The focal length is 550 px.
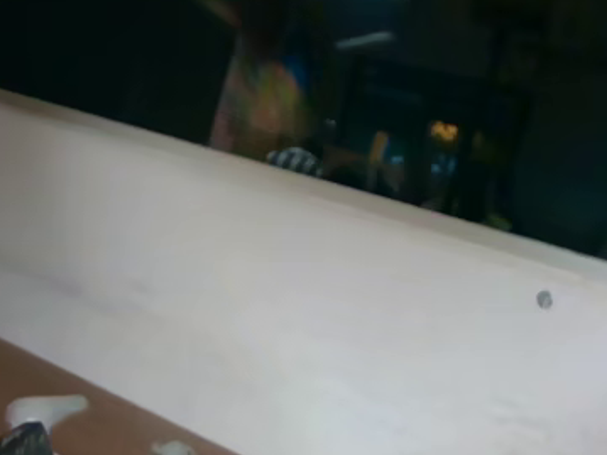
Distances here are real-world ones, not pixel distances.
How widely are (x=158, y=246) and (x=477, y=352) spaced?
1.522ft

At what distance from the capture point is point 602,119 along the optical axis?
0.642 meters

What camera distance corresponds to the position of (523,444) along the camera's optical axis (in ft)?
2.040

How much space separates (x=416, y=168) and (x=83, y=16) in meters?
0.598

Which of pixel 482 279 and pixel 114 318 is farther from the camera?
pixel 114 318

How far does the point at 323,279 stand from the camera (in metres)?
0.713

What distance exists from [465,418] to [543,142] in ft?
1.140

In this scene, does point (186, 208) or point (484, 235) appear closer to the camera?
point (484, 235)

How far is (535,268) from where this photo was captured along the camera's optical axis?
2.045ft

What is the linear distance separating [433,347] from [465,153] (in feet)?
0.812

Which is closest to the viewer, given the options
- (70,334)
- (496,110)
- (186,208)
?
(496,110)

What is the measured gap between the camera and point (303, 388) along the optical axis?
2.361 ft

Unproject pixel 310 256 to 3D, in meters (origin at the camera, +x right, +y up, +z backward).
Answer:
(0.010, -0.038, -0.719)

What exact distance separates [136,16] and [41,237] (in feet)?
1.242

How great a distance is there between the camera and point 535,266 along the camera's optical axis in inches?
24.55

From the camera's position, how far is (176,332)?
789mm

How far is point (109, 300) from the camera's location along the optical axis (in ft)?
2.728

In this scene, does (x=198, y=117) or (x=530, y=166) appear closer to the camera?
(x=530, y=166)

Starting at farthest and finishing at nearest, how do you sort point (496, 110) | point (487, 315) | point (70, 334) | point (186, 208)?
1. point (70, 334)
2. point (186, 208)
3. point (496, 110)
4. point (487, 315)

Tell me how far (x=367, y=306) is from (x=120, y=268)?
0.380 metres

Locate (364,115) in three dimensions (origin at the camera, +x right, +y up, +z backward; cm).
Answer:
(8.3, 14.9, -74.2)

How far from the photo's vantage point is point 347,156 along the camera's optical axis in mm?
747

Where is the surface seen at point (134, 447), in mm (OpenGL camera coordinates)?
(-218, -284, -701)
